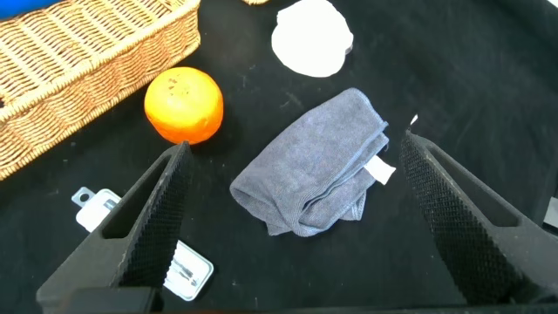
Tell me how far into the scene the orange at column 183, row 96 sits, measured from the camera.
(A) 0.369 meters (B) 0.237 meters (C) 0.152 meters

B

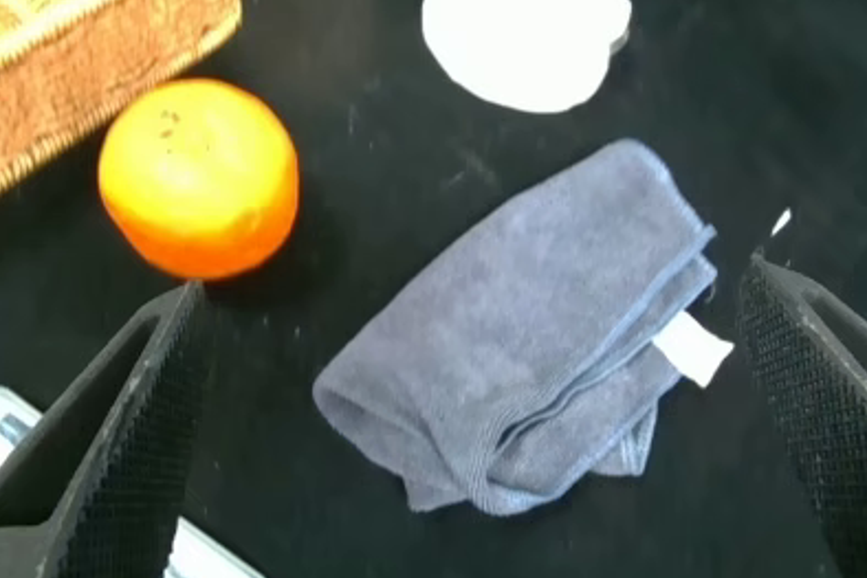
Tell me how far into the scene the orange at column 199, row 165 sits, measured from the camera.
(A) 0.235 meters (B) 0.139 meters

A

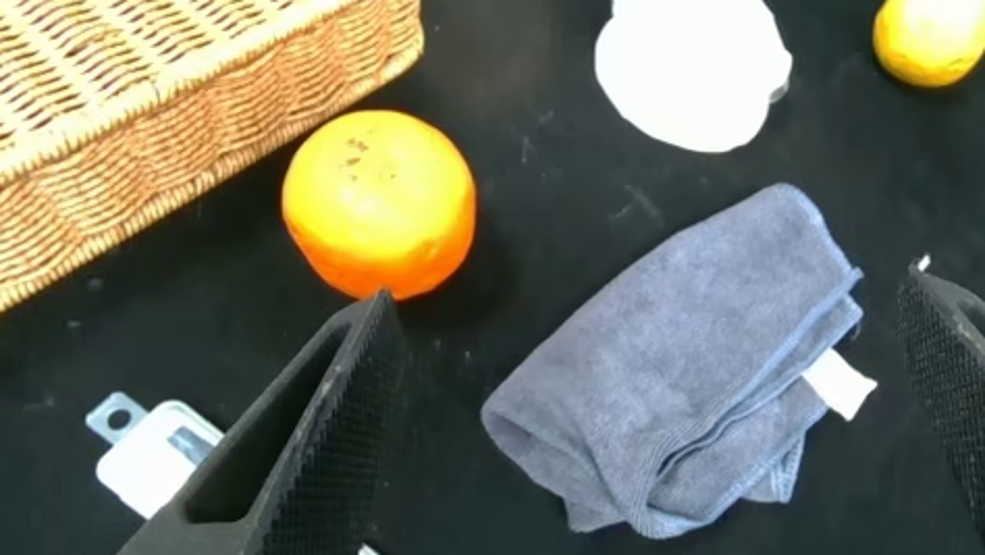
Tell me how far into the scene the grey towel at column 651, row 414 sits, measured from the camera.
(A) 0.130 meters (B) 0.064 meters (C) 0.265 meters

C

